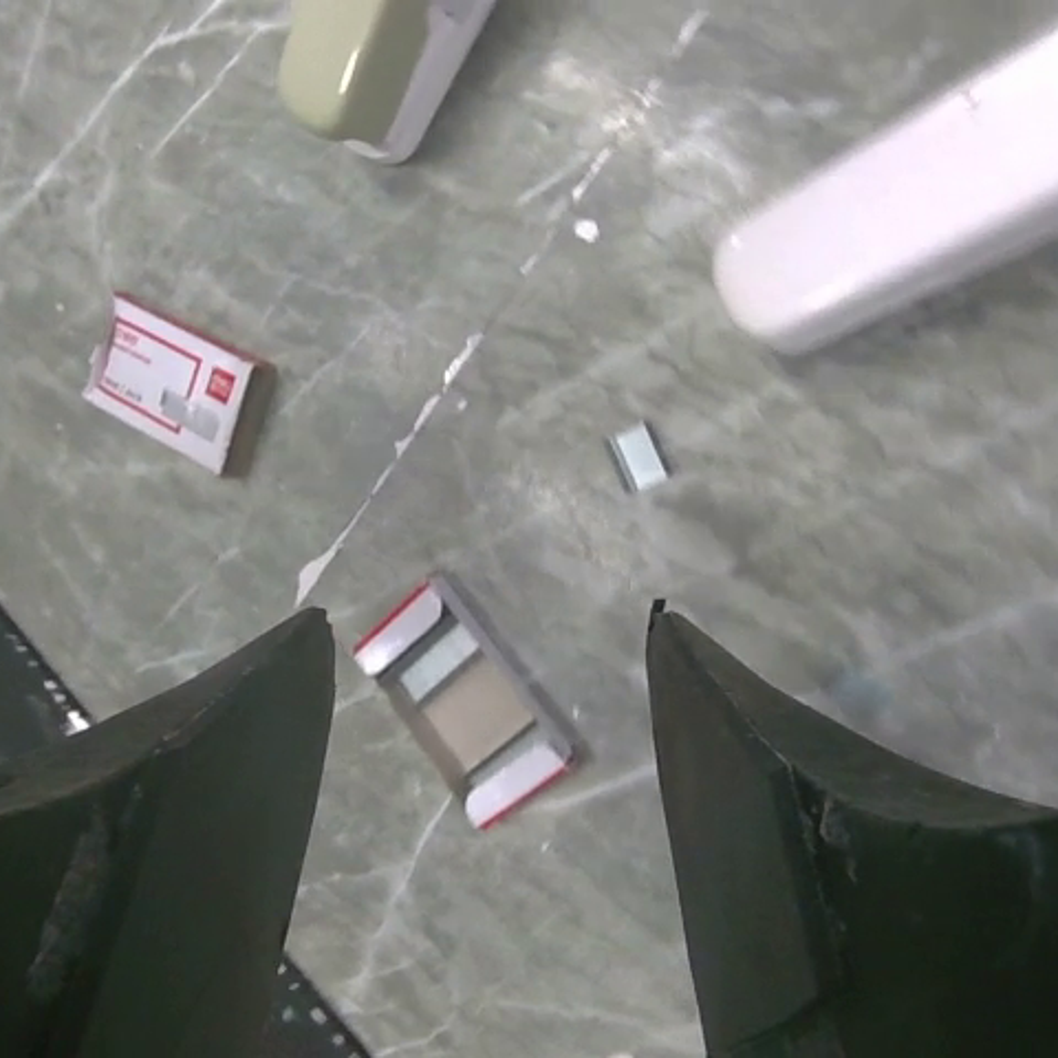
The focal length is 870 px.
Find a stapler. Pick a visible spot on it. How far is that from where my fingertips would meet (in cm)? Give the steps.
Where the fingertips would meet: pixel (488, 632), depth ~ 14.9 cm
Stapler: pixel (366, 71), depth ~ 22.2 cm
Forward = object depth - fingertip depth = 22.2 - 14.9 = 7.3 cm
Right of the fingertips ~ -3.4 cm
Down from the fingertips ~ -13.5 cm
Total distance = sqrt(forward**2 + right**2 + down**2) = sqrt(7.3**2 + (-3.4)**2 + (-13.5)**2) = 15.7 cm
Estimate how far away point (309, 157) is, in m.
0.274
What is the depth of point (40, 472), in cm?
33.5
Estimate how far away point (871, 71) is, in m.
0.208
